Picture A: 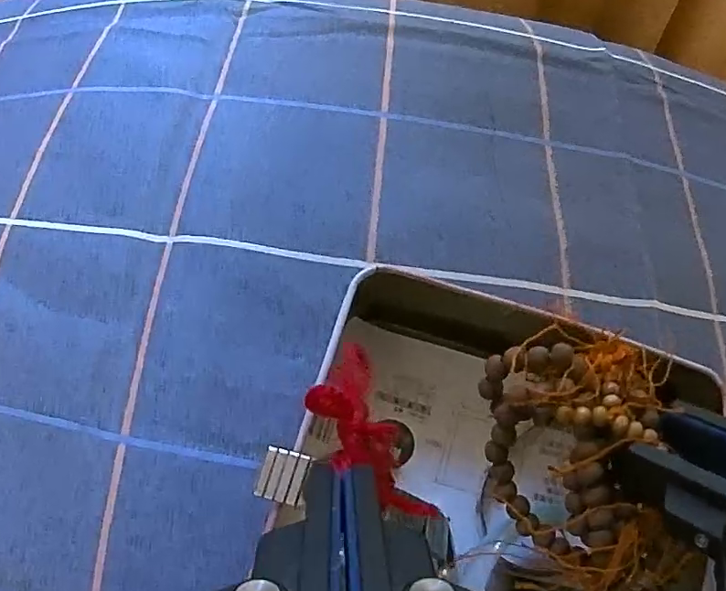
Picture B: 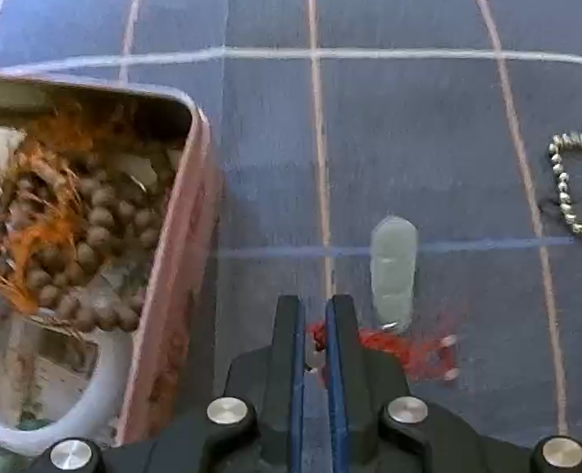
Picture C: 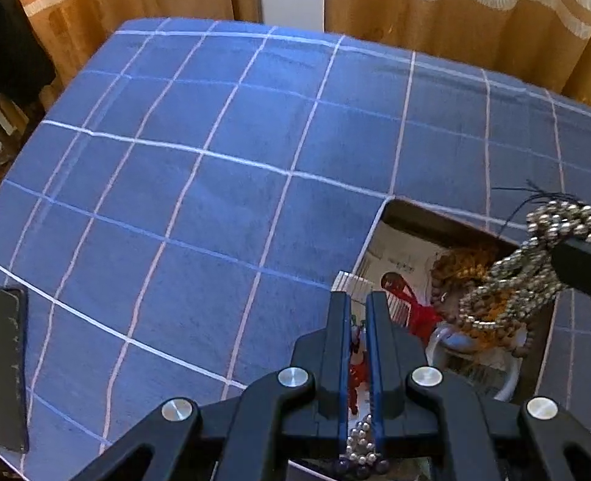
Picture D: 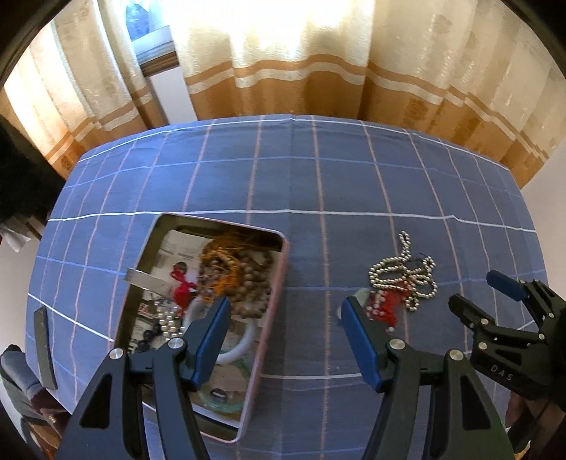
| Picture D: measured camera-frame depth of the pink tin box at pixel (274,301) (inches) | 6.9 |
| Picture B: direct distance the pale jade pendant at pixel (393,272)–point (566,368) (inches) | 3.3 |
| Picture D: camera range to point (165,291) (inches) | 7.4 |
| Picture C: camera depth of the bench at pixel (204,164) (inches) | 13.6 |
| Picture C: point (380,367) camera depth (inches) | 3.2 |
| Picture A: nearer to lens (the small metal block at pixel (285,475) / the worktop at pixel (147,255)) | small metal block |
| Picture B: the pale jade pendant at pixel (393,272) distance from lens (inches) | 7.3 |
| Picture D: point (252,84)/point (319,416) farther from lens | point (252,84) |
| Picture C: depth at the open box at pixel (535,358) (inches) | 8.5 |
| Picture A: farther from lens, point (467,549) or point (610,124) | point (610,124) |
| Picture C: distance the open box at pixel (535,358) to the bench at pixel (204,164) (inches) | 12.7 |
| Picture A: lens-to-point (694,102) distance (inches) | 12.6 |
